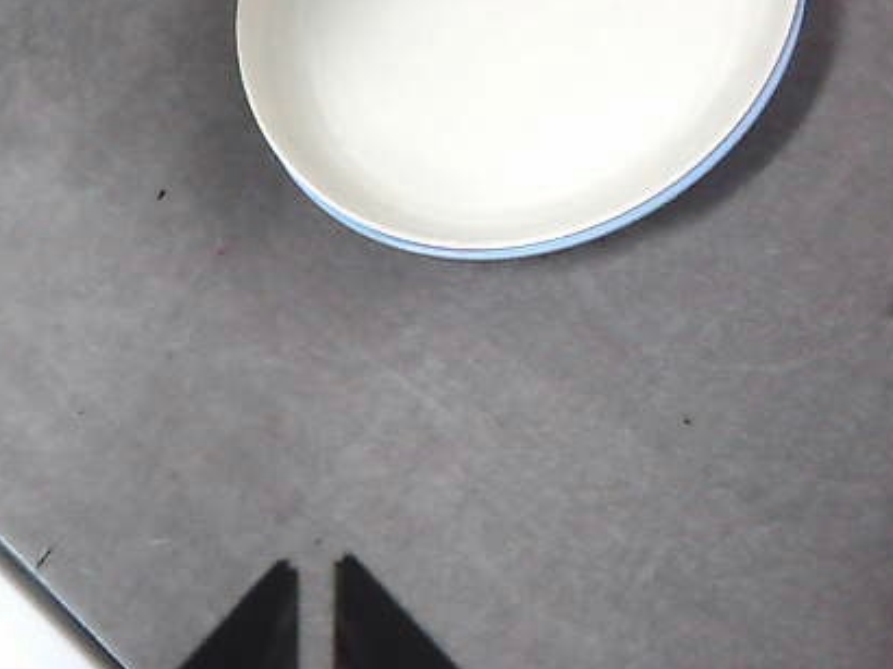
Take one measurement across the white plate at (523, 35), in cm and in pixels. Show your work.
True span ≈ 19.8 cm
Edges: (238, 49), (793, 49)
Apparent span = 793 - 238 = 555 px
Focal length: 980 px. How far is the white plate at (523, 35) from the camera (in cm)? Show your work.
Distance = focal length × true span / apparent span = 980 × 19.8 / 555 = 35.0 cm
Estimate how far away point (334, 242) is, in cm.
38.4
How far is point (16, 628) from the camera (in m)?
0.378
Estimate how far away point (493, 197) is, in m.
0.356
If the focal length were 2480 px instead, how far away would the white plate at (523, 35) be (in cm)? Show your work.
Distance = focal length × true span / apparent span = 2480 × 19.8 / 555 = 88.5 cm
